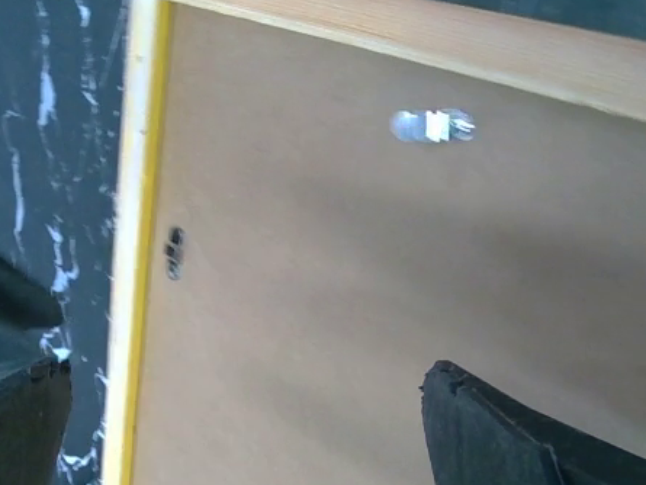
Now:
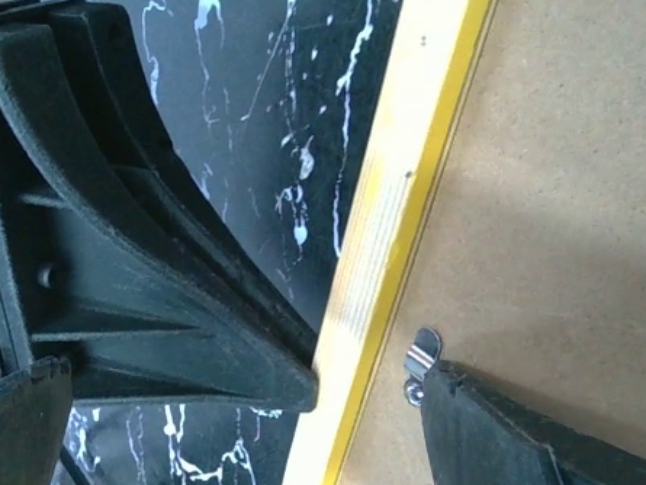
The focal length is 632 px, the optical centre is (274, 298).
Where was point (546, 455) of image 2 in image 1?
on the gripper
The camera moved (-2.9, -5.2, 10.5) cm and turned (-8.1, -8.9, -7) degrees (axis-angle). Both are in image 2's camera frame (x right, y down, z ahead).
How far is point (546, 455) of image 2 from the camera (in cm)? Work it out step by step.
In image 1: it moves with the camera, so can't triangulate
Depth ≈ 8.7 cm
